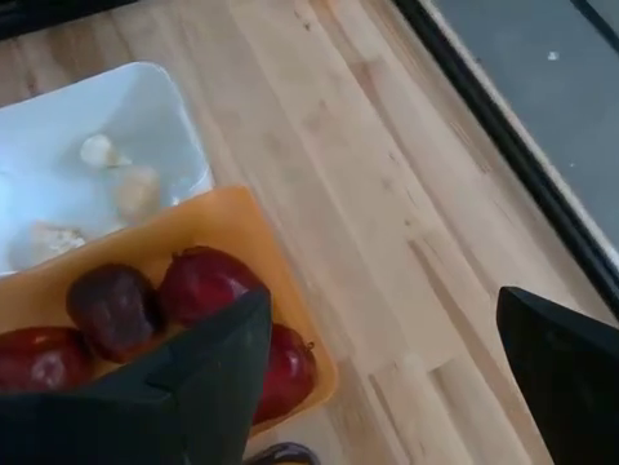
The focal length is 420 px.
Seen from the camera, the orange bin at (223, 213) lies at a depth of 366 mm.
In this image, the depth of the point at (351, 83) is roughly 465 mm.
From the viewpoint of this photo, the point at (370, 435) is 338 mm away.
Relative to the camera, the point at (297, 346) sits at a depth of 311 mm.
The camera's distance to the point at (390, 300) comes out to 377 mm.
